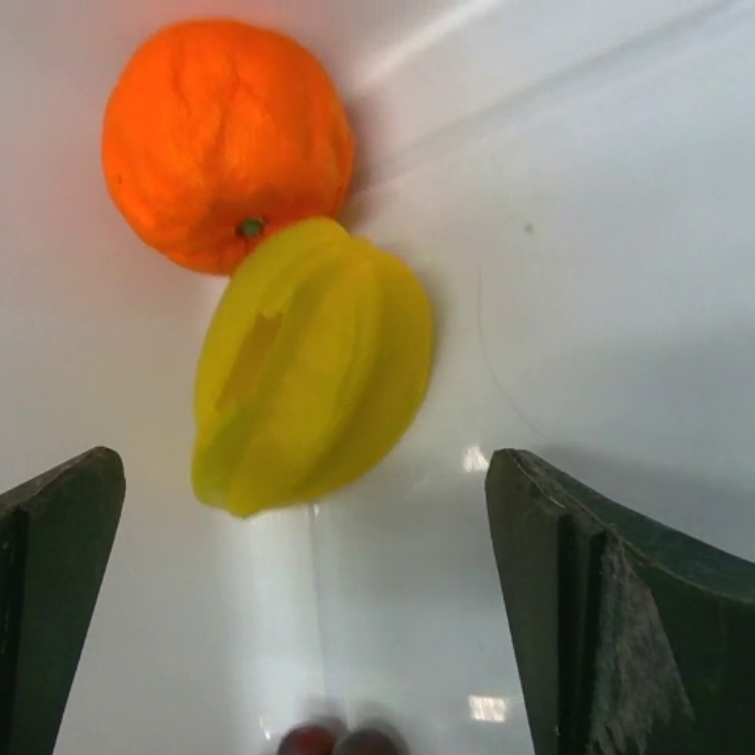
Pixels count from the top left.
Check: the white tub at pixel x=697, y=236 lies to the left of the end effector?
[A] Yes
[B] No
[B]
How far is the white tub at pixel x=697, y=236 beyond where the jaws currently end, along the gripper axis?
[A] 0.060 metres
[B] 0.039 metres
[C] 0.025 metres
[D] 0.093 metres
[B]
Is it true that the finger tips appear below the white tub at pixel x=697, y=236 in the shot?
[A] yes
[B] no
[A]
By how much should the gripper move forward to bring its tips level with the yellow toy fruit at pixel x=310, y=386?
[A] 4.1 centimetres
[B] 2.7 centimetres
[B]
